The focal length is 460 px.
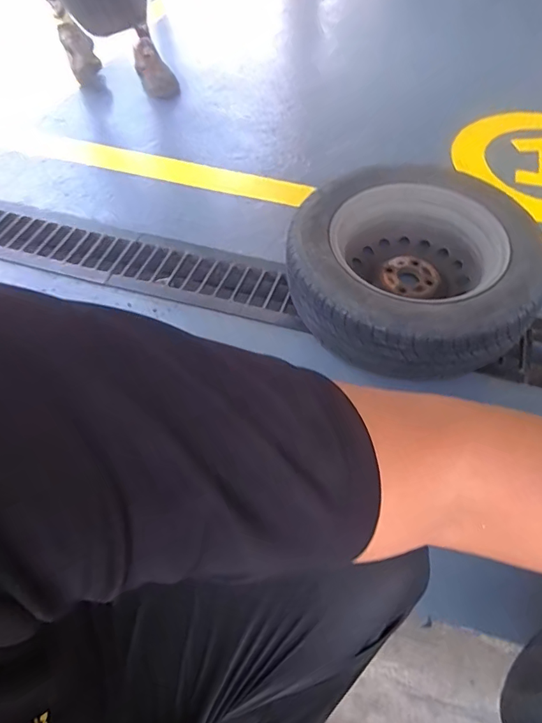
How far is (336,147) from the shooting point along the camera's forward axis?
151.2 centimetres

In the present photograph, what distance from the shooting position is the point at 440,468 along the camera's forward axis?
0.195 metres

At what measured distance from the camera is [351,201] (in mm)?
1067

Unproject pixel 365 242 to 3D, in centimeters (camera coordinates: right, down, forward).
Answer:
(24.3, -30.1, 113.5)

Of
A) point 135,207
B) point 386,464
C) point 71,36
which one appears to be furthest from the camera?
point 71,36

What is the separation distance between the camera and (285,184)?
1362 millimetres

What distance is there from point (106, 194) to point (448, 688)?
1478mm

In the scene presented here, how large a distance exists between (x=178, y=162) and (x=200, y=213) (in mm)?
254

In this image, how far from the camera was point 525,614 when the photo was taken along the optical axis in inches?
26.60

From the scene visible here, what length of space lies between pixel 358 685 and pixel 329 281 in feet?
2.256

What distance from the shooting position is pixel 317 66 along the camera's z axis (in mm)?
1873

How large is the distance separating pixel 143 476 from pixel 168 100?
182.9cm

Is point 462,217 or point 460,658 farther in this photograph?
point 462,217

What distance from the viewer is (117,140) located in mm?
1644

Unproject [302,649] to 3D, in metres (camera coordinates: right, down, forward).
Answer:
(0.028, 0.235, 0.370)

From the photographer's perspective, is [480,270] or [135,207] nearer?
[480,270]

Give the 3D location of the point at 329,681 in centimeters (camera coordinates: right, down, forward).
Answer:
(5.4, 28.5, 40.0)

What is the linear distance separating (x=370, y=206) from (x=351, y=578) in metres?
0.928

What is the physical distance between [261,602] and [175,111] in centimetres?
169.3

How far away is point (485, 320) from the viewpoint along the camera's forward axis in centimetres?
81.6

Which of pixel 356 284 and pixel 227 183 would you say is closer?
pixel 356 284

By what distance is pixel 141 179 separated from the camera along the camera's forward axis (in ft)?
4.817

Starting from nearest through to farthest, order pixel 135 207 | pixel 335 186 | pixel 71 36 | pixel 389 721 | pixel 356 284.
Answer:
pixel 389 721, pixel 356 284, pixel 335 186, pixel 135 207, pixel 71 36
